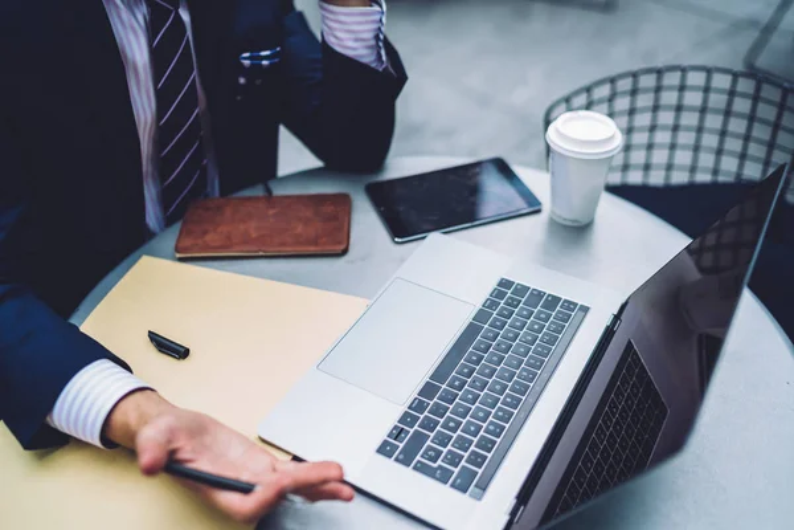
From the camera, how far is the tablet? Round it.
Roughly 4 ft.
The laptop keyboard at (483, 387) and the paper coffee cup at (580, 163): distance? Round it.
Roughly 1 ft.
which one is more distant the brown leather notebook or the striped shirt cuff at (91, 400)
The brown leather notebook.
Compared with the spot at pixel (212, 164), is the laptop keyboard at (483, 387) closer to the camera?
Yes.
what is distance of the paper coffee cup to the camera
Round it.
Roughly 4 ft.
What's the depth of the spot at pixel (277, 217) in this frame? Round it.
Roughly 4 ft.
Report the point-to-point distance between the spot at pixel (212, 164) and the striped shirt cuff at (91, 400). Round it.
Roughly 2 ft.
